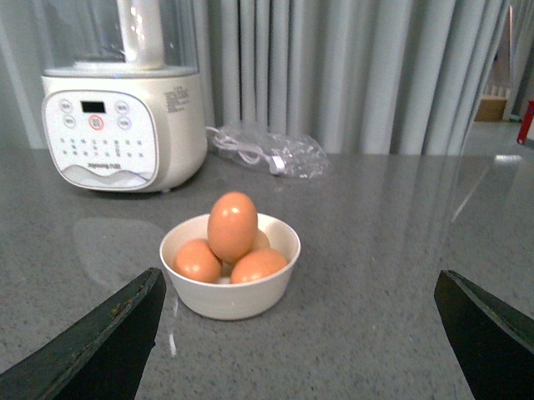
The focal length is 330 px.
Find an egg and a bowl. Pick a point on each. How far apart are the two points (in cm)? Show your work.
Egg: at (232, 221), depth ≈ 27.1 cm
Bowl: at (221, 300), depth ≈ 24.6 cm
Gap across the image ≈ 5.8 cm
Depth gap = 27.1 − 24.6 = 2.5 cm
Straight-line distance = √(gap across the image² + depth gap²) = √(5.8² + 2.5²) = 6.3 cm
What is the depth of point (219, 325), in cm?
26.4
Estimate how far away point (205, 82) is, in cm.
65.8
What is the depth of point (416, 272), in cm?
33.2
